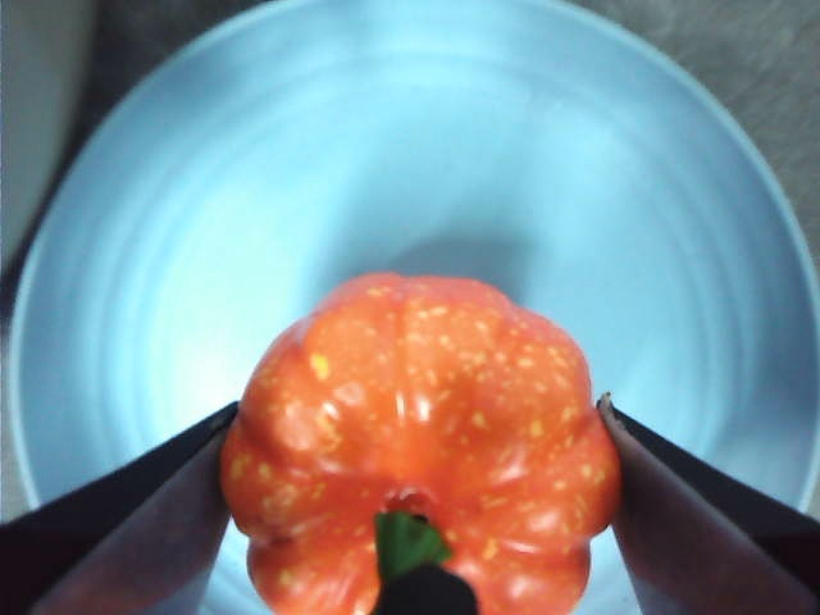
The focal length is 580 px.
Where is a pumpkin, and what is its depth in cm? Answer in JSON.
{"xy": [417, 437], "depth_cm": 9.3}
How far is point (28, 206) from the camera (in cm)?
13.6
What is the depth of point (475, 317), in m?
0.10
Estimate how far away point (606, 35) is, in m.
0.14
